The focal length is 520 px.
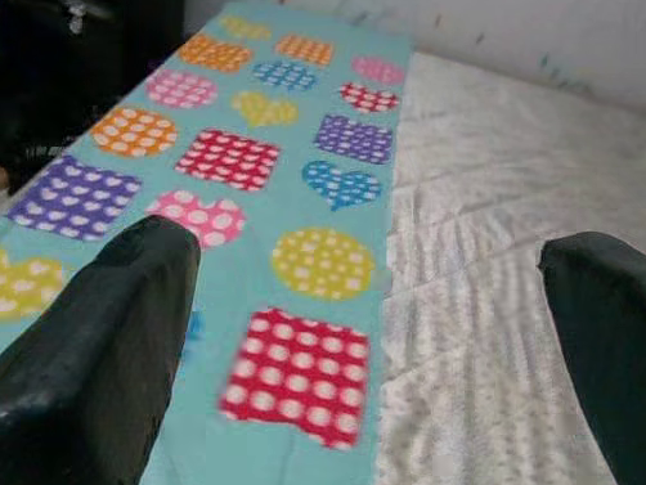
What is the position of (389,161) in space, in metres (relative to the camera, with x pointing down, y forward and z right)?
(-0.138, 0.892, 0.113)

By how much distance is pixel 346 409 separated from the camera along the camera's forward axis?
515mm

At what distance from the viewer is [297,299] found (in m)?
0.610

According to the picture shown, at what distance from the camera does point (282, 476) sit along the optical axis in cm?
45.1

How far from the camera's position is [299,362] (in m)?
0.545

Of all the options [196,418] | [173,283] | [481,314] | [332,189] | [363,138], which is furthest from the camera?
[363,138]

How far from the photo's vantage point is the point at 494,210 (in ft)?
2.769

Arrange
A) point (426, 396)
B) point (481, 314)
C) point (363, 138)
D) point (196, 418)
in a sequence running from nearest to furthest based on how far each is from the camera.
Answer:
point (196, 418) → point (426, 396) → point (481, 314) → point (363, 138)

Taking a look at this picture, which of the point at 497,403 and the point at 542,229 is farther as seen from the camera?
the point at 542,229

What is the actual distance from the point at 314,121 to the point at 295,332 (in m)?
0.484

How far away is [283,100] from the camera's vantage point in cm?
96.7

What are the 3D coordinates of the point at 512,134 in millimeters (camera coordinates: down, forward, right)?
(-225, 1085, 395)

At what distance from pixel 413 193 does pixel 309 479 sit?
49.2 cm

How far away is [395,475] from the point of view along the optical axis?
47.9 centimetres

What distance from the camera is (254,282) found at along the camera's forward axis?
61.6 cm

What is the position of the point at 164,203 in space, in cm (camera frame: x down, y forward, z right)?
(-5.0, 68.9, -20.7)

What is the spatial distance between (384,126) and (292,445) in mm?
661

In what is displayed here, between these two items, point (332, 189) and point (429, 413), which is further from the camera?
point (332, 189)

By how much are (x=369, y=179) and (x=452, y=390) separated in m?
0.383

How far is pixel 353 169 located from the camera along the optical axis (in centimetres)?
84.9

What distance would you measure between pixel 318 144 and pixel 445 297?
0.358m

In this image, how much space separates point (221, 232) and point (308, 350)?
204 millimetres
